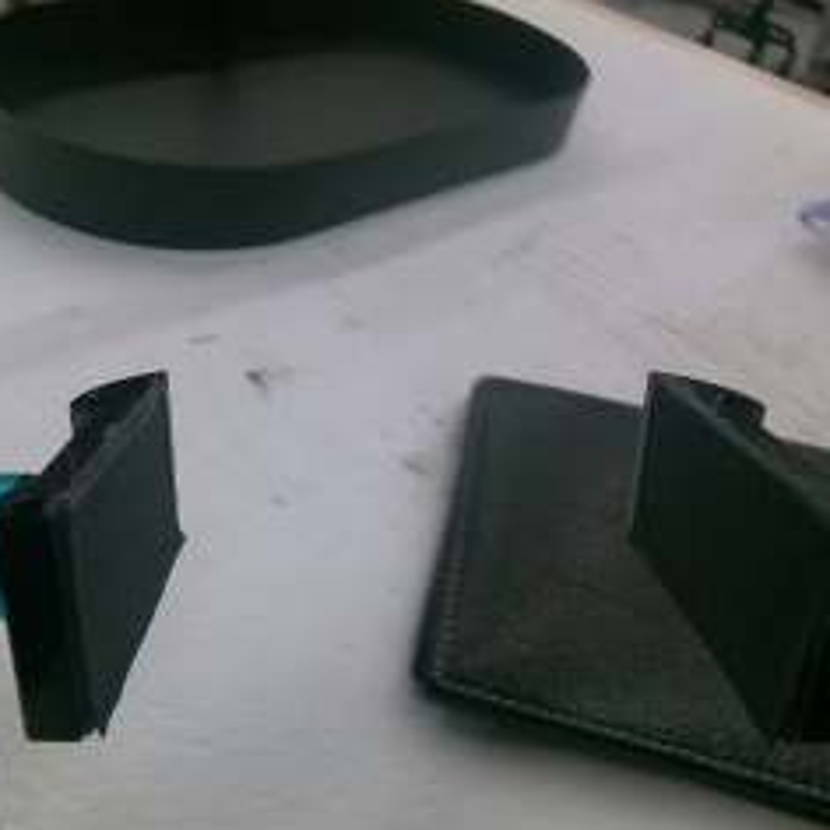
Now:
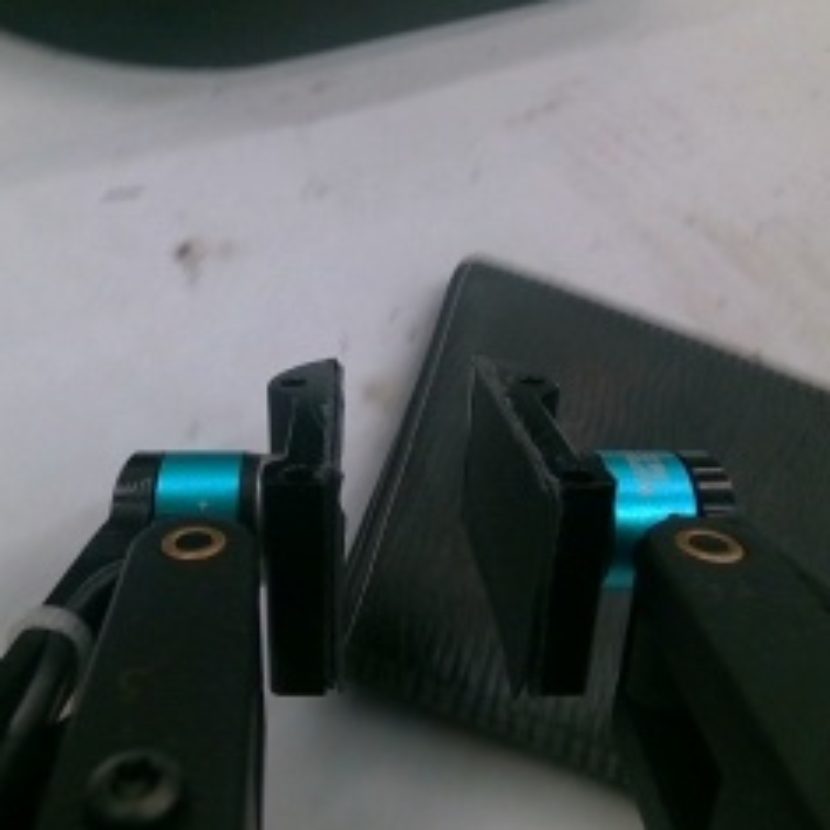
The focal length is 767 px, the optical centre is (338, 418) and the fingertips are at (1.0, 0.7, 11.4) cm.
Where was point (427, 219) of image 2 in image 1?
[439, 337]
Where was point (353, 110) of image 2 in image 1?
[369, 265]
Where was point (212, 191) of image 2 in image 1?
[271, 332]
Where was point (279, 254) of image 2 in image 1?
[328, 372]
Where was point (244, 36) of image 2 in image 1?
[278, 221]
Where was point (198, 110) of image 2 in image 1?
[251, 276]
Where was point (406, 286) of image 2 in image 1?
[431, 386]
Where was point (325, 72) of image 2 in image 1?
[344, 239]
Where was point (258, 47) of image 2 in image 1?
[290, 227]
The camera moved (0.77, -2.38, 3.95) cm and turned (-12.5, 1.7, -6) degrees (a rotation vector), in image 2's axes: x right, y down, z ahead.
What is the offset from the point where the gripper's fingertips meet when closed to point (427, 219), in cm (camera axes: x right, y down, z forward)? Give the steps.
Same point in image 1: (439, 337)
Lens distortion: small
Corrected for the turn = (439, 337) rotated by (12.5, -1.7, 6) degrees = (437, 172)
Parallax in y = 172 - 219 = -47 px
Pixels from centre = 172 - 418 = -246 px
Depth = (focal length * move down - pixels from centre * move ahead) / parallax = (767 * (-2.38) - (-246) * 3.95) / (-47) = (-1825.46 - (-971.7)) / (-47) = -853.76 / (-47) = 18.2 cm
Right of the camera = (x - centre x) * depth / focal length = (427 - 338) * 18.2 / 767 = 2.1 cm
Down from the camera = (y - centre y) * depth / focal length = (219 - 418) * 18.2 / 767 = -4.7 cm
From the fingertips = (right, down, depth) - fingertips = (2.1, -4.7, 18.2) - (1.0, 0.7, 11.4) = (1.1, -5.4, 6.8) cm
Between the fingers? no
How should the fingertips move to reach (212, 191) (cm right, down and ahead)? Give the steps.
Same point in image 1: (271, 332)
Lens distortion: small
Corrected for the turn = (271, 332) rotated by (12.5, -1.7, 6) degrees = (263, 147)
Parallax in x = 263 - 212 = 51 px
Pixels from centre = 263 - 338 = -75 px
Depth = (focal length * move right - pixels from centre * move ahead) / parallax = (767 * 0.77 - (-75) * 3.95) / 51 = (590.59 - (-296.25)) / 51 = 886.84 / 51 = 17.4 cm
Right of the camera = (x - centre x) * depth / focal length = (212 - 338) * 17.4 / 767 = -2.9 cm
Down from the camera = (y - centre y) * depth / focal length = (191 - 418) * 17.4 / 767 = -5.1 cm
From the fingertips = (right, down, depth) - fingertips = (-2.9, -5.1, 17.4) - (1.0, 0.7, 11.4) = (-3.9, -5.8, 6.0) cm
Between the fingers? no
